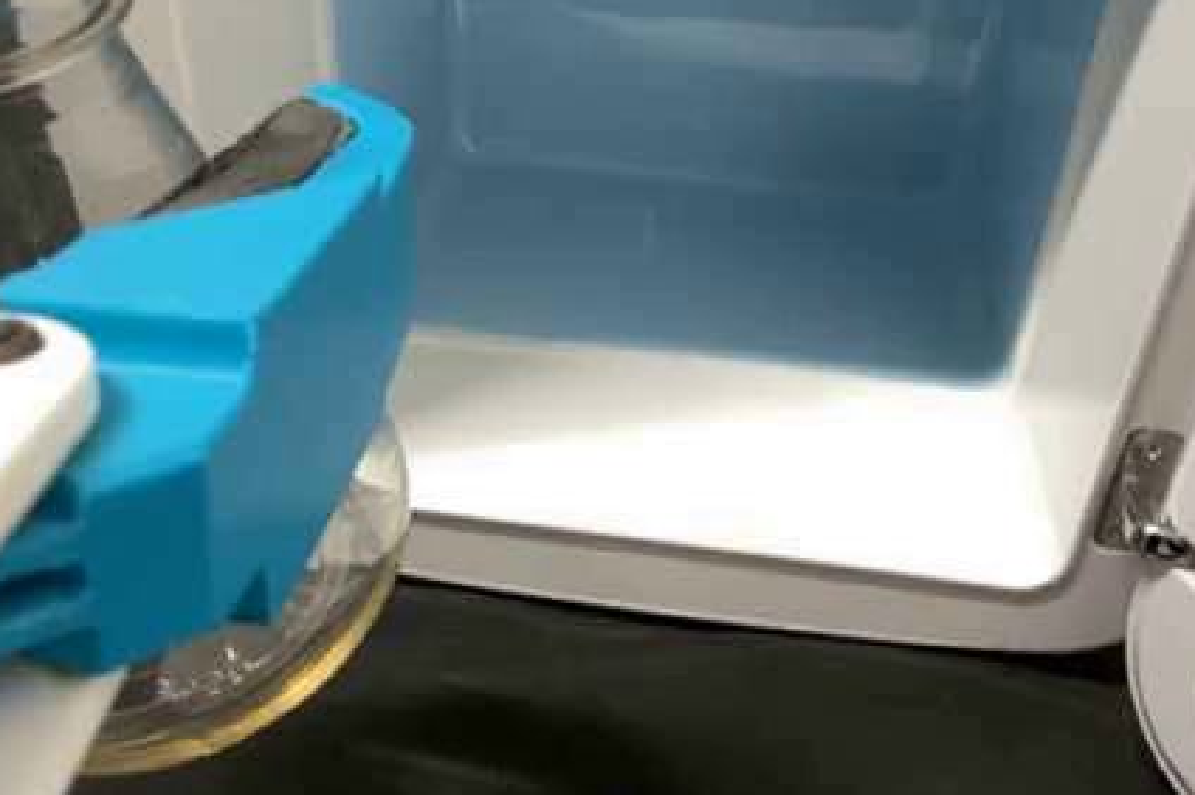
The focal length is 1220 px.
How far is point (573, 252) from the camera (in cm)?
42.0
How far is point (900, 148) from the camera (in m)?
0.454
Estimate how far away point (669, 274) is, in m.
0.410
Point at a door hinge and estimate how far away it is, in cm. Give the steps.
Location: (1134, 517)
Edges: (1144, 429), (1144, 556)
Apparent span = 556 - 429 = 127 px
Real span: about 2.8 cm
Distance from the camera = focal length * real span / apparent span = 1220 * 2.8 / 127 = 26.9 cm
